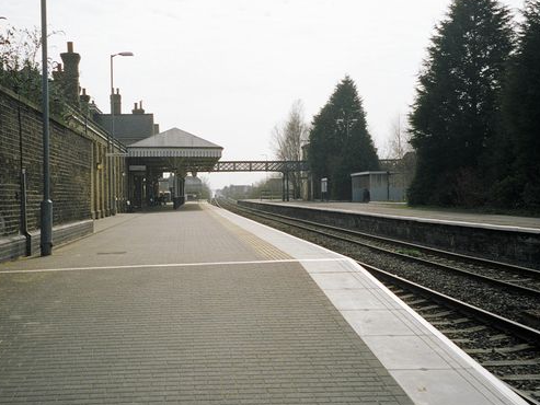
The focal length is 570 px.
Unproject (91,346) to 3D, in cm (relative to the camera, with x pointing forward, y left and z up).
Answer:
(550, 174, -140)

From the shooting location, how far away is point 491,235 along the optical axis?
1533 centimetres

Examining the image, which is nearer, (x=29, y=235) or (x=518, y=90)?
(x=29, y=235)

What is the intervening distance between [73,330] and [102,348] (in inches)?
31.6

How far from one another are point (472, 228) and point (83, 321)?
1223cm

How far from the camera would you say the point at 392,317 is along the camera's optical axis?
6.60 meters

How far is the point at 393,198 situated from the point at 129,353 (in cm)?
5335

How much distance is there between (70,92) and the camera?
1187 inches

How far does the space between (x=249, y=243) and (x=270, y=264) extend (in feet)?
14.3

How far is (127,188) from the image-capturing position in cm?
4585

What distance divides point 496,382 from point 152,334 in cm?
326

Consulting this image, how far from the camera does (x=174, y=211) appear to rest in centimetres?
4229

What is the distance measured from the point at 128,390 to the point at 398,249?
1415cm

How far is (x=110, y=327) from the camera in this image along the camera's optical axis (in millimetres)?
6134

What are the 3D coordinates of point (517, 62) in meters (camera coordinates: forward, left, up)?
(30.87, -13.14, 7.43)

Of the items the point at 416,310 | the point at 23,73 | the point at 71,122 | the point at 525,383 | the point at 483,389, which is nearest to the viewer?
the point at 483,389

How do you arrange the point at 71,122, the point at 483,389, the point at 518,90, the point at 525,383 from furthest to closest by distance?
the point at 518,90 → the point at 71,122 → the point at 525,383 → the point at 483,389

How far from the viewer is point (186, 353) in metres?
5.30

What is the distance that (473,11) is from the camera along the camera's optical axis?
132 ft

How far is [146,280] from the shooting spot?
878 cm

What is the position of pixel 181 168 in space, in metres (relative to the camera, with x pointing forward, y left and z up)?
(52.60, 8.24, 3.20)

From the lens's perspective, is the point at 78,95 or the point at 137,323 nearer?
the point at 137,323

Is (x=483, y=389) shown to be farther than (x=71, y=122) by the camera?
No
